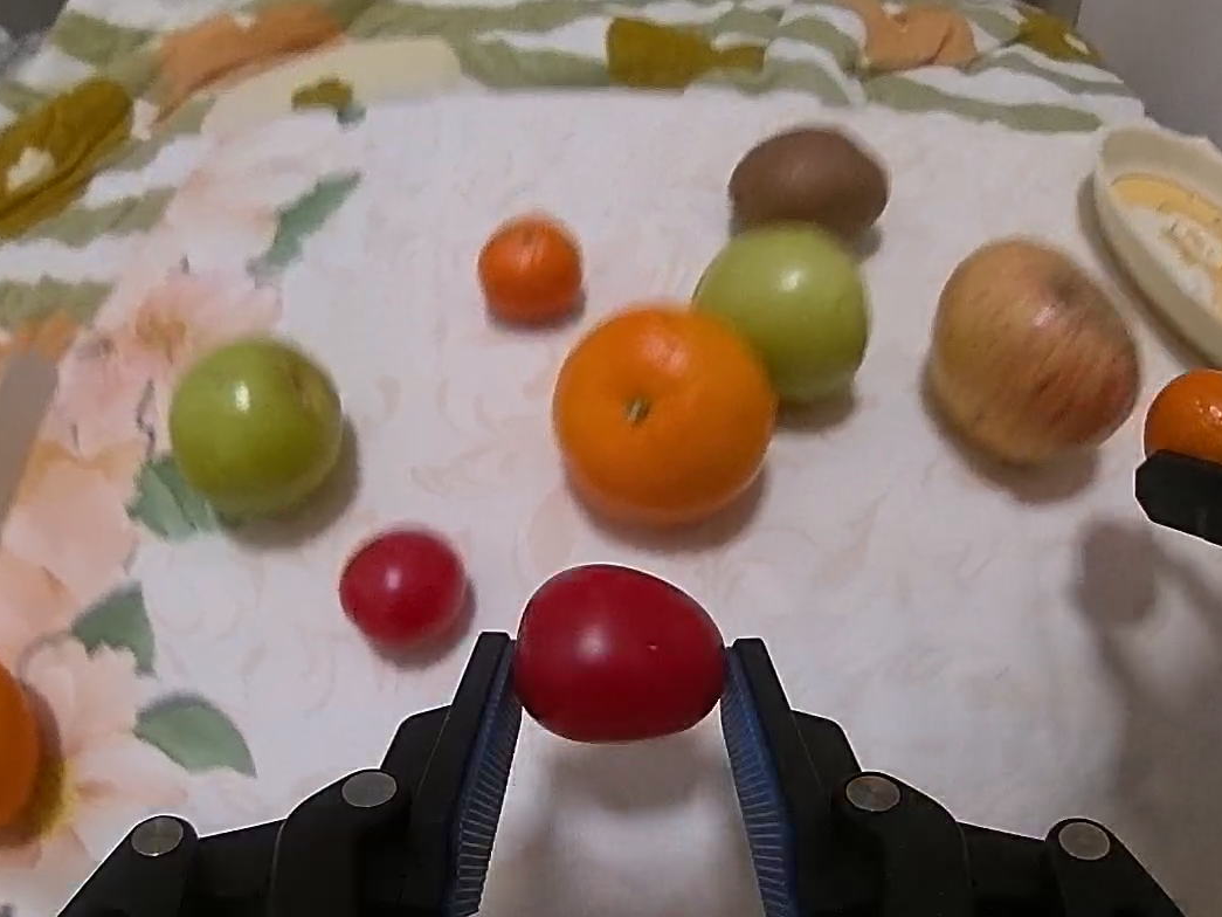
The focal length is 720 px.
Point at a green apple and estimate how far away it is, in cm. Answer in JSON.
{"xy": [787, 287], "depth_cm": 19.0}
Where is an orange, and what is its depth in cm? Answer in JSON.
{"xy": [663, 408], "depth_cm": 17.2}
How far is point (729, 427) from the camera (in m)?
0.175
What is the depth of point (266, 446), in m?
0.173
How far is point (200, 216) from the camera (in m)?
0.280
